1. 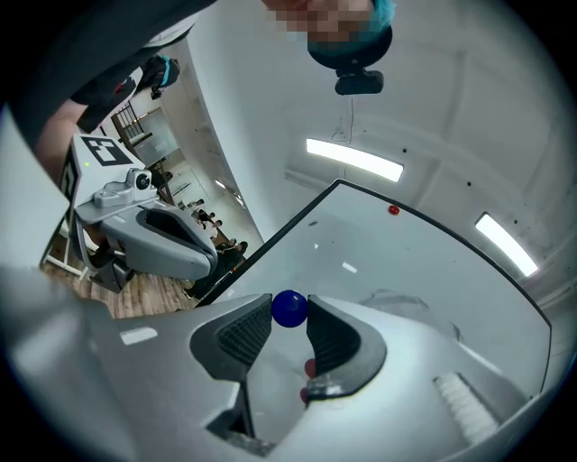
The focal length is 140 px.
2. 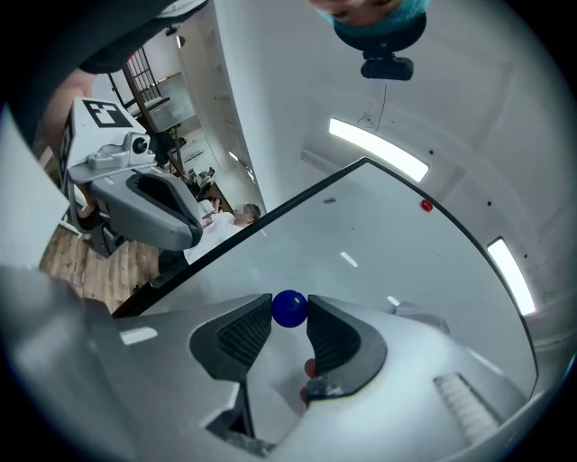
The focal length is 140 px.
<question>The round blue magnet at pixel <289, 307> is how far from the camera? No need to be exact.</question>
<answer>11 cm</answer>
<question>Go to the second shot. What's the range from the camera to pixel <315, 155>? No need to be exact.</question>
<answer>291 cm</answer>
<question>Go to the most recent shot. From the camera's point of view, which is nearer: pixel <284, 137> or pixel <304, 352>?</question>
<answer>pixel <304, 352></answer>
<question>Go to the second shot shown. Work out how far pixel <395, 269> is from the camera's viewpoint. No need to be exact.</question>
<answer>17 cm</answer>
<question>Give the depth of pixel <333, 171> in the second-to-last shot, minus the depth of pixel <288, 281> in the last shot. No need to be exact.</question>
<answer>245 cm</answer>
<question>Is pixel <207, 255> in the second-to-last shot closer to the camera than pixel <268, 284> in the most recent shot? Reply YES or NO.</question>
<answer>YES</answer>
